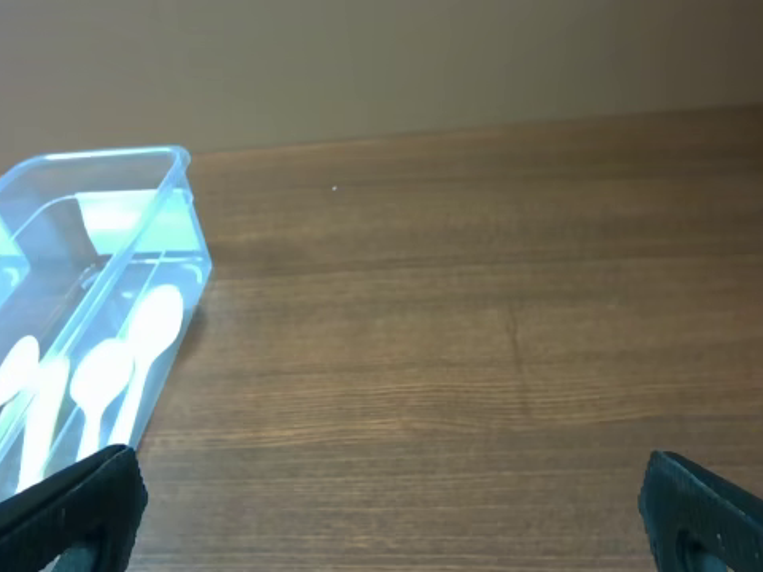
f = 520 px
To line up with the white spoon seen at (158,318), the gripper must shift left.
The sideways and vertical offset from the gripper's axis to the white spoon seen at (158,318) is 163 mm to the left and 99 mm down.
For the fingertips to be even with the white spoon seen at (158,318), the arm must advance 242 mm.
